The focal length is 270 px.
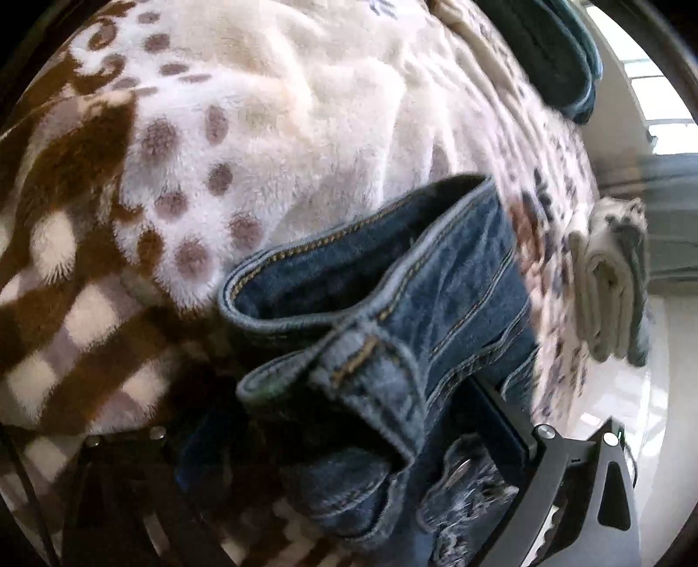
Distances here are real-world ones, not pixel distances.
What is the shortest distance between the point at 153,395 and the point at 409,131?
16.1 cm

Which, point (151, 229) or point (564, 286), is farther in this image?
point (564, 286)

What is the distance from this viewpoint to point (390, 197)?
111 millimetres

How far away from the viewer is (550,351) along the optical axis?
27.1 centimetres

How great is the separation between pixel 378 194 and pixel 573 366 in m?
0.59

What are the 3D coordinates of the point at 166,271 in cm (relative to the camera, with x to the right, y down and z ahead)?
(-5.1, -0.7, 6.1)

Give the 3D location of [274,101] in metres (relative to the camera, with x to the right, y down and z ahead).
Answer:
(-0.027, -0.069, 0.074)

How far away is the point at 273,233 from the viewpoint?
0.08m

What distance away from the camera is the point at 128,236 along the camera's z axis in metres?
0.05

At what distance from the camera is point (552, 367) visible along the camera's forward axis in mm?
288

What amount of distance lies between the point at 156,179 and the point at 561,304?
416 mm

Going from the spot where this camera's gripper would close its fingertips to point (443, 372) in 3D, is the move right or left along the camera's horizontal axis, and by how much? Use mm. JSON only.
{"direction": "right", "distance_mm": 35}

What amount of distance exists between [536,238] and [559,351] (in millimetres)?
207

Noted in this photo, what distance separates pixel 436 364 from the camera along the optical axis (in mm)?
90

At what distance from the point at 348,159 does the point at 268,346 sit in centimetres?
7.4

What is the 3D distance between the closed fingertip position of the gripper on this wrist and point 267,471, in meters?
0.07

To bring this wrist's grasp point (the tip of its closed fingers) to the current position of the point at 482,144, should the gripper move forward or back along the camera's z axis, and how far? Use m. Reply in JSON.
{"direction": "forward", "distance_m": 0.039}

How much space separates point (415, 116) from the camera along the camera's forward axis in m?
0.13

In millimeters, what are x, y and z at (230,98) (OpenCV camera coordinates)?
(-38, -64, 62)

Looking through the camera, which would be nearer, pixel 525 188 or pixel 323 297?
pixel 323 297

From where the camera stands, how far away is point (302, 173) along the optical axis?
0.08 metres

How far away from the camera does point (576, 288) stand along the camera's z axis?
1.237ft

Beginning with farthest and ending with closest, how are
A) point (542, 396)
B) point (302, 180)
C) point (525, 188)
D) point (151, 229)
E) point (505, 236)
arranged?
point (542, 396)
point (525, 188)
point (505, 236)
point (302, 180)
point (151, 229)

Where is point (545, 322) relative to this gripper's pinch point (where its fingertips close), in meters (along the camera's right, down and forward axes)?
(0.220, -0.008, 0.113)

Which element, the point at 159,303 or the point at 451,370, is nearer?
the point at 159,303

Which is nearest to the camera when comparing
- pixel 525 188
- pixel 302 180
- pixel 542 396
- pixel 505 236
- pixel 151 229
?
pixel 151 229

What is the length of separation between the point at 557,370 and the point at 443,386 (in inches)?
14.72
